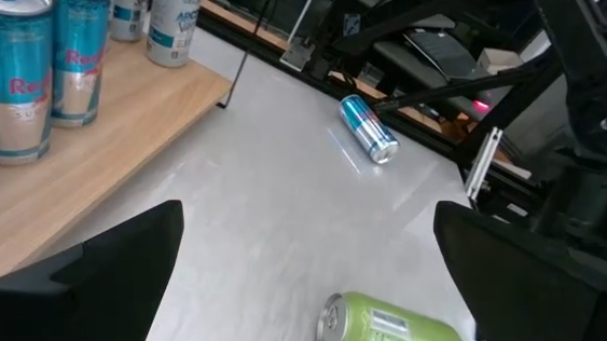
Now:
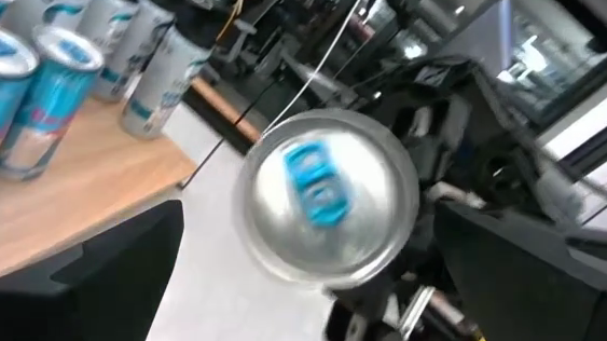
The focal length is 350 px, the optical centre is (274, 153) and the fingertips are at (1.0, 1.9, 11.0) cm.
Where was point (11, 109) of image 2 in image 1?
[46, 51]
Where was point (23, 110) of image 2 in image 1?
[57, 56]
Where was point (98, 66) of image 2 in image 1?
out of view
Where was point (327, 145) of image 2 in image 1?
out of view
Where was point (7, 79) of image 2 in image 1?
[32, 17]
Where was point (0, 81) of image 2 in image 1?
[27, 21]
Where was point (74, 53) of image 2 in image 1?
out of view
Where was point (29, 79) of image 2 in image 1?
[51, 16]
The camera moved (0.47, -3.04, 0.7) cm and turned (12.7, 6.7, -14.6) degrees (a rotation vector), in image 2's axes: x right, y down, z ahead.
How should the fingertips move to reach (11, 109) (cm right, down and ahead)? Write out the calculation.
Match in image 1: (46, 51)
Lens distortion: small
Without the rotation = (46, 51) rotated by (-12.7, -6.7, 14.6) degrees = (24, 66)
Disparity in y = 66 - 109 = -43 px
Pixels from centre = 66 - 153 = -87 px
Depth = (focal length · move down - pixels from centre · move ahead) / disparity = (350 · (-3.04) - (-87) · 0.7) / (-43) = (-1064 - (-60.9)) / (-43) = -1003.1 / (-43) = 23.3 cm
Right of the camera ≈ -17.8 cm
Down from the camera ≈ -3.0 cm
Offset = (right, down, depth) - fingertips = (-17.8, -3.0, 23.3) - (1.0, 1.9, 11.0) = (-18.8, -4.9, 12.3) cm
Between the fingers? no
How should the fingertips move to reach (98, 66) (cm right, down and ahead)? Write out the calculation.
Match in image 1: out of view, so can't triangulate
Estimated depth ≈ 27.9 cm
Right of the camera ≈ -14.2 cm
Down from the camera ≈ -7.0 cm
Offset = (right, down, depth) - fingertips = (-14.2, -7.0, 27.9) - (1.0, 1.9, 11.0) = (-15.2, -8.9, 16.9) cm
Between the fingers? no
